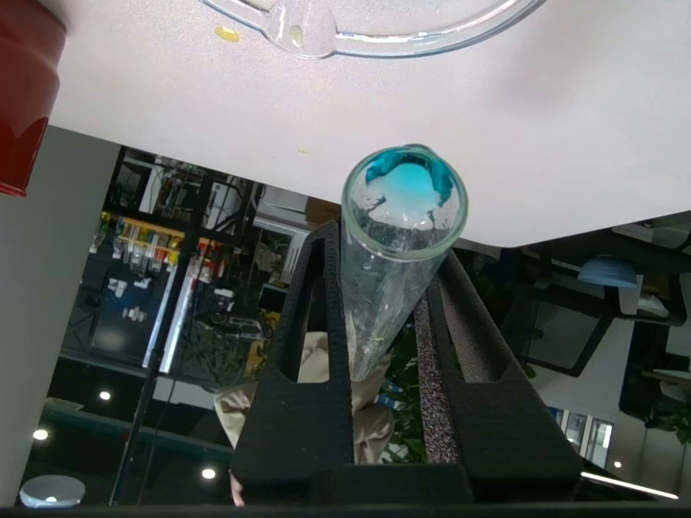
Comparing how far pixel (465, 118) and pixel (84, 350) are from the camera, the farther is pixel (84, 350).
The distance between the lens and pixel (627, 212) is 1 ft.
In this image, the depth of pixel (136, 302) is roughly 13 ft.
Between pixel (249, 314) and pixel (157, 290), the one closer to the camera is pixel (249, 314).
Pixel (627, 212) and pixel (84, 350) are 15 ft apart.
A string stretched from pixel (249, 314) to pixel (465, 118) would measure 9 ft.
